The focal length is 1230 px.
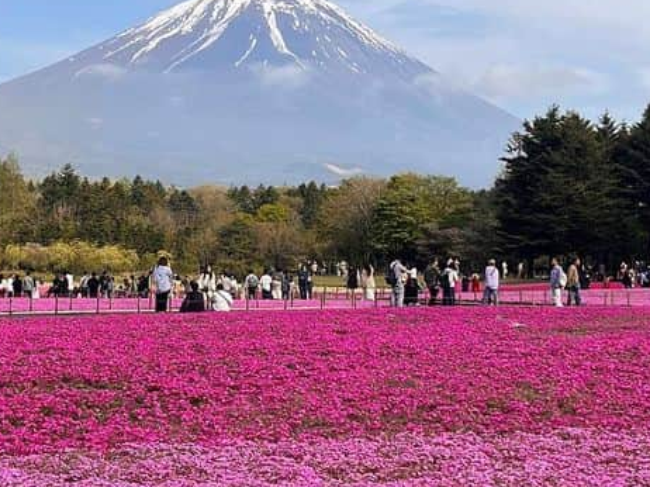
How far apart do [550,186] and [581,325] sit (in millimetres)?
46637

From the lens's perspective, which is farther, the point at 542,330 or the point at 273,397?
the point at 542,330

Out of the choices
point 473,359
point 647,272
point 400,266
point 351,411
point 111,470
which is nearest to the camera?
point 111,470

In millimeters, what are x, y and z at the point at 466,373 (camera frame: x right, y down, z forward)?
(2221, 2045, 19308)

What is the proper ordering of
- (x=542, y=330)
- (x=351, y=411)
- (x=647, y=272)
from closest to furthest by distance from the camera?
(x=351, y=411)
(x=542, y=330)
(x=647, y=272)

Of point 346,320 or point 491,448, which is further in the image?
point 346,320

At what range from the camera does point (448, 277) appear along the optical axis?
42.4m

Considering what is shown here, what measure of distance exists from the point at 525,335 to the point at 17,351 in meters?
10.7

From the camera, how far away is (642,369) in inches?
788

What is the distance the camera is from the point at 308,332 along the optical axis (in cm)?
2404

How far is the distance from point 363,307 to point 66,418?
24.2 meters

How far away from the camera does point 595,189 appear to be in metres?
75.7

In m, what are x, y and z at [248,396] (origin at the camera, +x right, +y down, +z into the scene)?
(-1.06, 2.11, 17.03)

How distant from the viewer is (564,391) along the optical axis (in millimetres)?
17737

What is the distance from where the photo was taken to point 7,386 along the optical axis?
17.1m

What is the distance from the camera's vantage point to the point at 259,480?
12063 mm

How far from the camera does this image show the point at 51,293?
2613 inches

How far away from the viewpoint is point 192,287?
1262 inches

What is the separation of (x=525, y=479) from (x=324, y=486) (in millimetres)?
2006

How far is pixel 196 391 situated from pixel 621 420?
571 cm

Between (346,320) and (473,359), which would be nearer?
(473,359)

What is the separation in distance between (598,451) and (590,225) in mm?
61190

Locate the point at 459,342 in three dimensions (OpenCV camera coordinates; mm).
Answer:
(2572, 1900, 23524)
